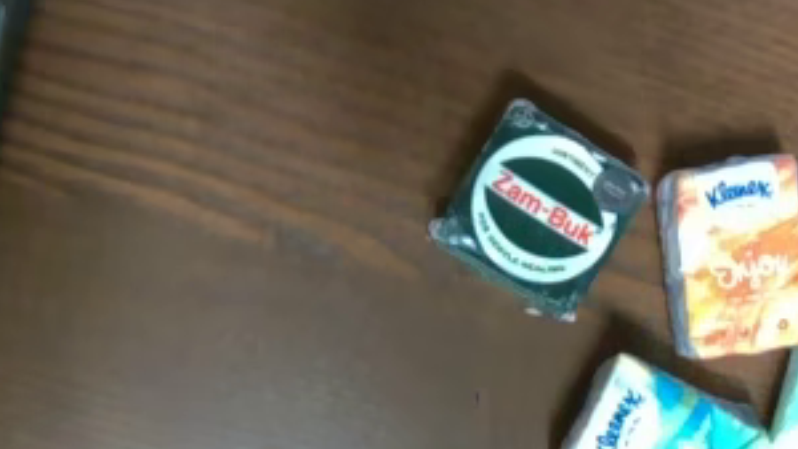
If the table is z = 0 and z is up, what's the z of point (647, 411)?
3.2 cm
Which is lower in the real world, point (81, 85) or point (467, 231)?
point (81, 85)
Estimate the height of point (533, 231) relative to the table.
2.4 cm
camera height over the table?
34.2 cm
